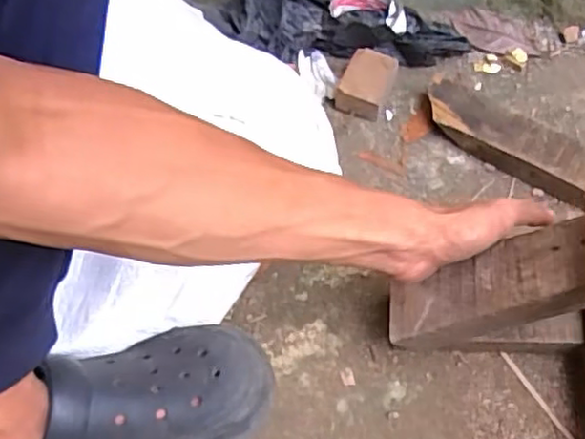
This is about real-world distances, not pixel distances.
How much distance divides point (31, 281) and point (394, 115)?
0.45m

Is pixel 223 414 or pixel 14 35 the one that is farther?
pixel 223 414

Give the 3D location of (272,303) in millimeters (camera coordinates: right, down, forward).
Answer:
(-16, 81, 651)

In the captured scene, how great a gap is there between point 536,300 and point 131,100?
0.29 metres

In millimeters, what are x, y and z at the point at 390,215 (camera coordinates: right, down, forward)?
(67, -3, 437)

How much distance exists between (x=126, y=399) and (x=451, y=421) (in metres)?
0.27

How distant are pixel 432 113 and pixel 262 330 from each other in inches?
11.68

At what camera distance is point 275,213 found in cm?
38.7

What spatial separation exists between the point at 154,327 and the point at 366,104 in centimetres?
33.1

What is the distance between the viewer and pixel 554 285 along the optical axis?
434mm

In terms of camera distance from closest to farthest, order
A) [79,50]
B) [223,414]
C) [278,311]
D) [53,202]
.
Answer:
[53,202], [79,50], [223,414], [278,311]

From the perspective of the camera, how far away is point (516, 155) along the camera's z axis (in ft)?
2.18

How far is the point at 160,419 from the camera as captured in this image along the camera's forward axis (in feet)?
1.70

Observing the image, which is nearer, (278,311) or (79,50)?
(79,50)

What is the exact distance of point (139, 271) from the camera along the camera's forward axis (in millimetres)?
562

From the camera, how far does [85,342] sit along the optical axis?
1.833ft

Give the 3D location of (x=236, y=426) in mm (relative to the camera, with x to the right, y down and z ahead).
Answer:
(-40, 159, 526)

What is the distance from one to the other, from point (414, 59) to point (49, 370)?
1.666 ft

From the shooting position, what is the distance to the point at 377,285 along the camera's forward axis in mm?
644

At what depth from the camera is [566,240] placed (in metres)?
0.44

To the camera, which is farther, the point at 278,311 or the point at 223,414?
the point at 278,311

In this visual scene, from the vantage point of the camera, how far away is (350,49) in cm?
77.9

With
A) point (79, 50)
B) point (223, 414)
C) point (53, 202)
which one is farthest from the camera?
point (223, 414)
